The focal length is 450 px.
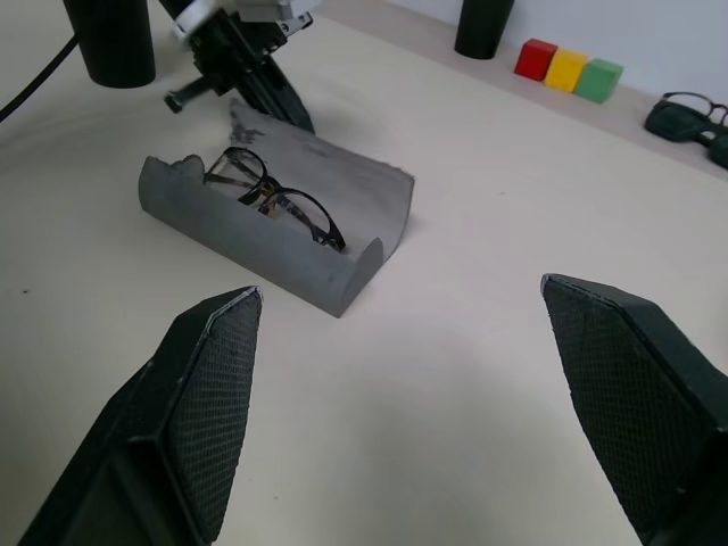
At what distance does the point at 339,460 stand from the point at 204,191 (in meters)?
0.171

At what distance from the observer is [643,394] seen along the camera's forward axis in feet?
0.220

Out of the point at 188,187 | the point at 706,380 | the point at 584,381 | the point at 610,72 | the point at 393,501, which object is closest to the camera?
the point at 706,380

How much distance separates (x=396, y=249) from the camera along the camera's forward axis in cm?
30.6

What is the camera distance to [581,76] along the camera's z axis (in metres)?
0.576

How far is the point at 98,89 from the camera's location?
1.360ft

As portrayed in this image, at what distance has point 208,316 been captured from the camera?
0.076 meters

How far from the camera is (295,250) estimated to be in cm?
25.1

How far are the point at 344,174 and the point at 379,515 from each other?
0.208 meters

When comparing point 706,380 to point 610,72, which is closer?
point 706,380

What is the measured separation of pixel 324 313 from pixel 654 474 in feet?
0.668

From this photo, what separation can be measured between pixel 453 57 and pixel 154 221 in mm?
505

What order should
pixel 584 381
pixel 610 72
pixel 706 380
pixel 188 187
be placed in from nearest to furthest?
pixel 706 380
pixel 584 381
pixel 188 187
pixel 610 72

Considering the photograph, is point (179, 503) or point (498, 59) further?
point (498, 59)

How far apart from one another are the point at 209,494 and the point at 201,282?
0.210m

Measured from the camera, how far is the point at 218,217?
270mm

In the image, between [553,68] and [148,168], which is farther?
[553,68]

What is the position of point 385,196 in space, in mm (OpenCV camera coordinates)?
(17, -50, 295)

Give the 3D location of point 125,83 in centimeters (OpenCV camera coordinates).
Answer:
(-22.2, -18.0, 42.2)

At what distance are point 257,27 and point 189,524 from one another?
1.089 feet

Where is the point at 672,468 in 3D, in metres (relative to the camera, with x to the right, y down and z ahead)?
(0.044, 0.027, 0.062)

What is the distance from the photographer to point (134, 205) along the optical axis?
306 millimetres

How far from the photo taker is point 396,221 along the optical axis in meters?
0.299
